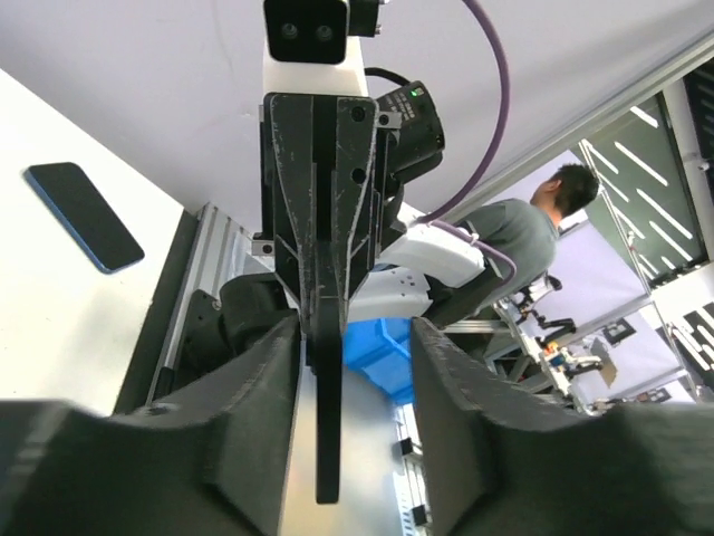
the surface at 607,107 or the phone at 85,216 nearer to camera That's the phone at 85,216.
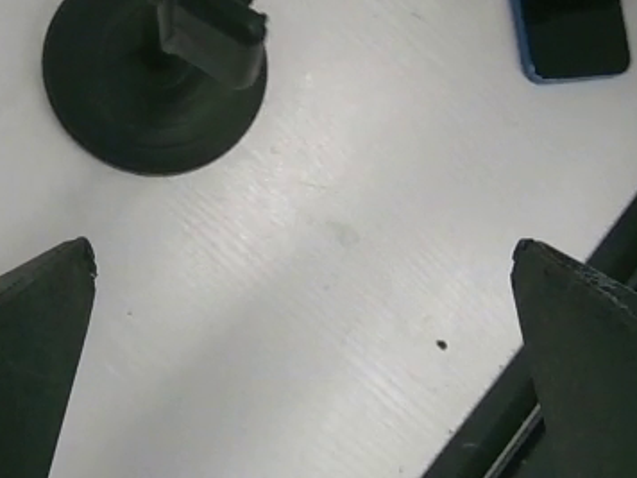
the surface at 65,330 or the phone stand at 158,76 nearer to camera That's the surface at 65,330.
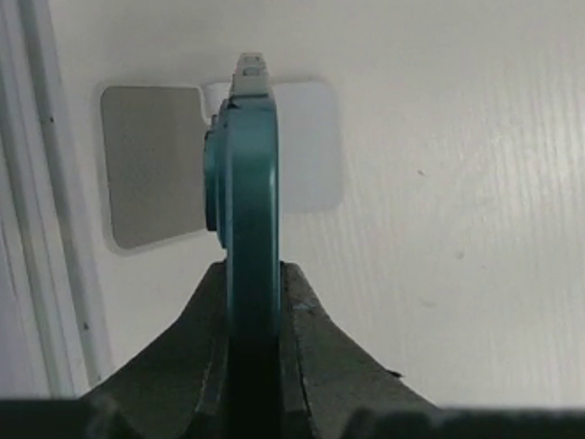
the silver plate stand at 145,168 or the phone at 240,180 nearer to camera That's the phone.
